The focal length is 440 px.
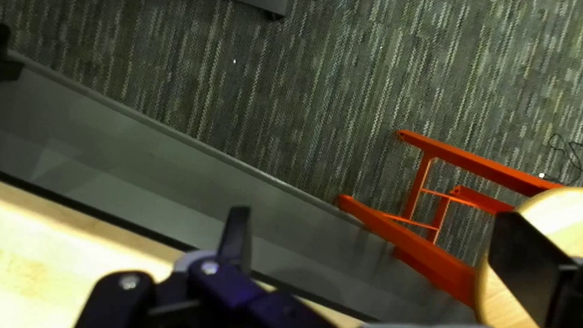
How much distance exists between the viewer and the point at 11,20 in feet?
3.850

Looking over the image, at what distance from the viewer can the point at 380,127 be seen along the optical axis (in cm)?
141.4

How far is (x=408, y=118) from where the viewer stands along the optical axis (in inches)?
56.34

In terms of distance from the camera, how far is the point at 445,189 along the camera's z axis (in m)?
1.473

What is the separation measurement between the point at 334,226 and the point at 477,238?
1.754ft

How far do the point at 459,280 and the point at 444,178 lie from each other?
684 mm

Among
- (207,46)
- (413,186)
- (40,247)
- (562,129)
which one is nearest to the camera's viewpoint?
(40,247)

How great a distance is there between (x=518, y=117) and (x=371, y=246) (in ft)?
2.234

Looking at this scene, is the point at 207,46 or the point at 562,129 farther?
the point at 562,129

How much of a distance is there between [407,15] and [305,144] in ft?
1.669

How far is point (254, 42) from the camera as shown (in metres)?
1.289

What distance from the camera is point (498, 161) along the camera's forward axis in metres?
1.532

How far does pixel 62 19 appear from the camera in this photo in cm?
119.2

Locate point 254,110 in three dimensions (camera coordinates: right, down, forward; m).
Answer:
(-0.111, -0.161, 1.322)

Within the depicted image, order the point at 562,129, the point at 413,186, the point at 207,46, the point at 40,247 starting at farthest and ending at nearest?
the point at 562,129, the point at 413,186, the point at 207,46, the point at 40,247

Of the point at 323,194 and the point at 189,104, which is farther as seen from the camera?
the point at 323,194

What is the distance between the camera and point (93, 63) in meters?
1.222

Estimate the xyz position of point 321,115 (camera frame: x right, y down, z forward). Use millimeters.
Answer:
(93, -150, 1367)

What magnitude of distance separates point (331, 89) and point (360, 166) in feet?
0.874

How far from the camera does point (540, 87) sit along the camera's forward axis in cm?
152.0

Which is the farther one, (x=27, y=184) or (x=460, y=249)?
(x=460, y=249)

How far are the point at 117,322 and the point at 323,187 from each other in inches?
52.14

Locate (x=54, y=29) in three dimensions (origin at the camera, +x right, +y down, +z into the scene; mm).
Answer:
(-637, -362, 1193)
